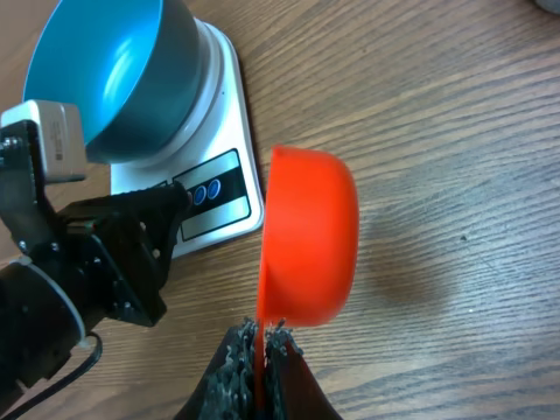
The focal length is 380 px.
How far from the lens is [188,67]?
0.27 metres

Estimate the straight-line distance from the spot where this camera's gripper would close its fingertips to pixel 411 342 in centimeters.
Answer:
15.0

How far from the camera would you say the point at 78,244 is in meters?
0.19

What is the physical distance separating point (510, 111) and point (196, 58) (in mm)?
211

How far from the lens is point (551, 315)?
0.19 metres

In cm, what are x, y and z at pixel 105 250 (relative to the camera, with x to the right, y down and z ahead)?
(-8.7, 2.0, 18.6)

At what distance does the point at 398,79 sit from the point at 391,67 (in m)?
0.01

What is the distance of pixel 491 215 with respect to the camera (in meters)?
0.21

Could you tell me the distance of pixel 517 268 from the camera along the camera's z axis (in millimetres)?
200

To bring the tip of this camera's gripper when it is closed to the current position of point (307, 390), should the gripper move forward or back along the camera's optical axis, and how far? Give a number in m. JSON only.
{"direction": "back", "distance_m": 0.032}

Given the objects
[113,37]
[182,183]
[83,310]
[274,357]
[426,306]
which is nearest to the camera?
[274,357]

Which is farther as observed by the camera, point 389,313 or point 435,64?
point 435,64

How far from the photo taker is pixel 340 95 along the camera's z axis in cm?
27.8

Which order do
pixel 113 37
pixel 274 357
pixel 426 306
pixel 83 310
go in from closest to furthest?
pixel 274 357 < pixel 83 310 < pixel 426 306 < pixel 113 37

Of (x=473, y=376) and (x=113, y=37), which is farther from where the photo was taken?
(x=113, y=37)

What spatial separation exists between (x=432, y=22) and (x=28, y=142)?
0.25 m

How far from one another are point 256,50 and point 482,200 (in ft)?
0.73

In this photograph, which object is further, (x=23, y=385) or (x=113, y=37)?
(x=113, y=37)

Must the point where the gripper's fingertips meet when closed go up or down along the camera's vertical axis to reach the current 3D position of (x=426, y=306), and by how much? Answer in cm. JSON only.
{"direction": "down", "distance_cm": 2.0}

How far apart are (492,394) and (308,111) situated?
211 mm

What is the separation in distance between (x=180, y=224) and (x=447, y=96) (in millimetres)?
200

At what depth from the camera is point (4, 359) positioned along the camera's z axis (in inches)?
6.33

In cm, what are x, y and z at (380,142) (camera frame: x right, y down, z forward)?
(6.7, -4.5, 25.4)

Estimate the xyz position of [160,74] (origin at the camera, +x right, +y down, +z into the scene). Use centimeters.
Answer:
(-7.8, -8.9, 24.4)

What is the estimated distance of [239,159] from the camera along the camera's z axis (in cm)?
28.4

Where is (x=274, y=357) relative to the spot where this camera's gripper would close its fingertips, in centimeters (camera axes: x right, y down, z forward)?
(0.2, -0.5, -2.0)

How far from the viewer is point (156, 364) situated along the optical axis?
305mm
